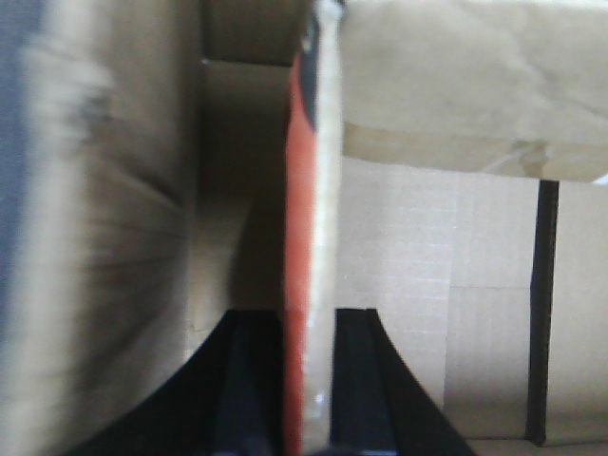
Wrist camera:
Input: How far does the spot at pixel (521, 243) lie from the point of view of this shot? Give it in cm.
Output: 27.2 centimetres.
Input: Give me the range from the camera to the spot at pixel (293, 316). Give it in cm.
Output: 8.0 centimetres.
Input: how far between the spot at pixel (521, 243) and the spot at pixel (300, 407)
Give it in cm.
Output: 24.2 centimetres.
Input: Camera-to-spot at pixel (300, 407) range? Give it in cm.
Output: 6.9 centimetres.
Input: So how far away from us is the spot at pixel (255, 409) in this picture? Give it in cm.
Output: 7.4 centimetres.
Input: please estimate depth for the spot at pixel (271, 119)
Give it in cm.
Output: 24.7 centimetres.
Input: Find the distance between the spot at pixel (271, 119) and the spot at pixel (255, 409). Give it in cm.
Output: 18.9 centimetres.
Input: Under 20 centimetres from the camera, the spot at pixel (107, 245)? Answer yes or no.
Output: Yes.
